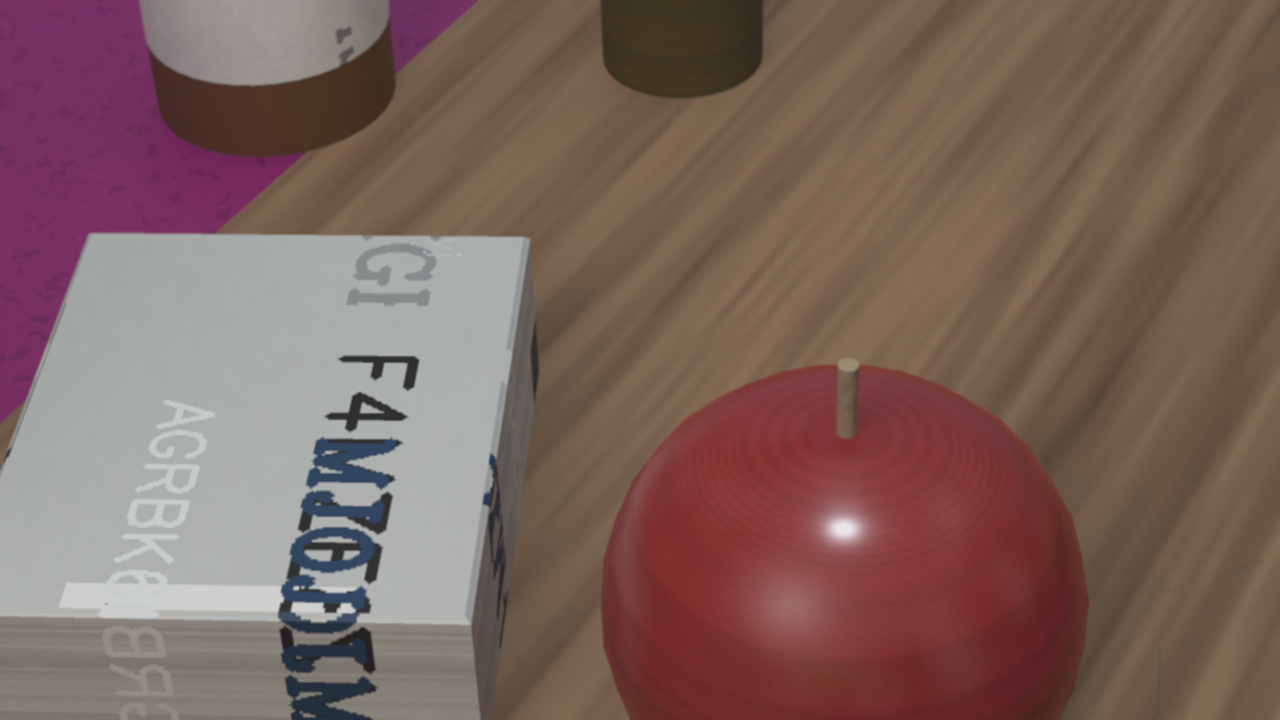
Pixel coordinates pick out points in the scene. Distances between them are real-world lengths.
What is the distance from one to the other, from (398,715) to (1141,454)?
12.2 centimetres

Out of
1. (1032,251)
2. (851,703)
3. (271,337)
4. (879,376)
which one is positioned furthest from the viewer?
(1032,251)

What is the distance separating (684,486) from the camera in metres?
0.312

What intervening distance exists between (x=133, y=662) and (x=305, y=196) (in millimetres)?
132

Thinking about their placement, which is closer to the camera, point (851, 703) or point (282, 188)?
point (851, 703)

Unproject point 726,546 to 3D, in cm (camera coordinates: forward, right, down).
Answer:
(30.4, 1.0, 2.2)

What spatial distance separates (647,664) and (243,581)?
0.188 ft

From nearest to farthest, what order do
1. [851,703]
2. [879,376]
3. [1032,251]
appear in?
[851,703], [879,376], [1032,251]

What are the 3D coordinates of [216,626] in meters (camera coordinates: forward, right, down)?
(0.331, -0.054, 0.034)

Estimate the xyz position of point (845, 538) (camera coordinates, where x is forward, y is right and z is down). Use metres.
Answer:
(0.300, 0.024, 0.020)

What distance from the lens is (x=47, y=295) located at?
0.431m

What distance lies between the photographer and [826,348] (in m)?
0.413

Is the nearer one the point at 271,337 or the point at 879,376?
the point at 879,376

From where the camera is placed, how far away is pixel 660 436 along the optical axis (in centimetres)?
39.7

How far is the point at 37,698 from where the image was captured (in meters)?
0.342

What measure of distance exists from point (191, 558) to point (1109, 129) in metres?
0.196

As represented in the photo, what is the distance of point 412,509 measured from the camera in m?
0.345

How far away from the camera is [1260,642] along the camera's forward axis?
0.359m

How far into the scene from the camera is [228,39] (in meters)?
0.445

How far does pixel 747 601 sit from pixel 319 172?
17.9 centimetres

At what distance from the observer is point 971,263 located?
0.429 meters

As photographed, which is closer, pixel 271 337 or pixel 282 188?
pixel 271 337
